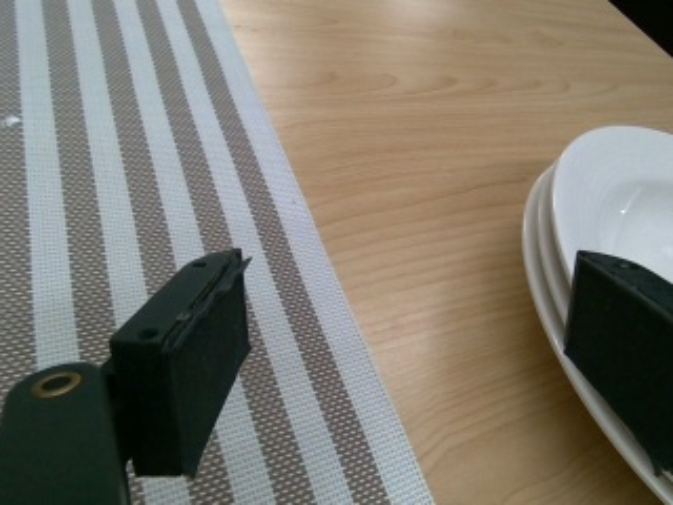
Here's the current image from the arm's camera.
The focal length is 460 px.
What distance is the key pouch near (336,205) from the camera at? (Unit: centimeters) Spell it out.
Not in this picture.
How far away does the point at (478,257) sit from the point where this was shot? (Unit: centimeters) Spell it out.
Twenty-two centimetres.
